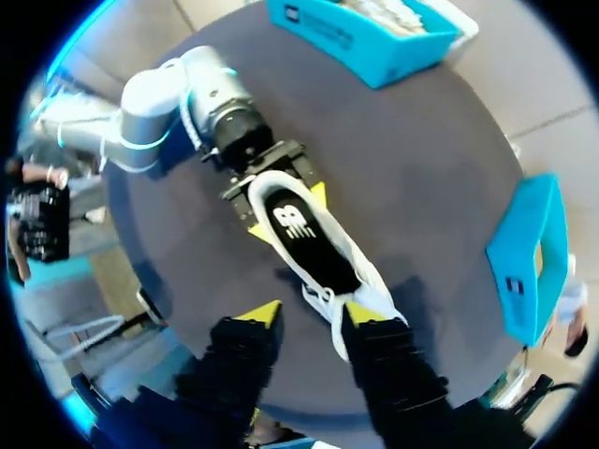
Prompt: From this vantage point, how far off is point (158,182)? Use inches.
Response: Maybe 11.9 inches.

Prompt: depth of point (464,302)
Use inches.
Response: Point (464,302) sits about 12.3 inches away.

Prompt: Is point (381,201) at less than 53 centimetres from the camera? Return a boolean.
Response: true

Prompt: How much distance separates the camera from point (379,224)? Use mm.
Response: I'd estimate 308 millimetres.

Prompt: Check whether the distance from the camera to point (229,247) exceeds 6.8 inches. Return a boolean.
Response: true

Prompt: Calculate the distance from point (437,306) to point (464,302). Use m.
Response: 0.084 metres or so.

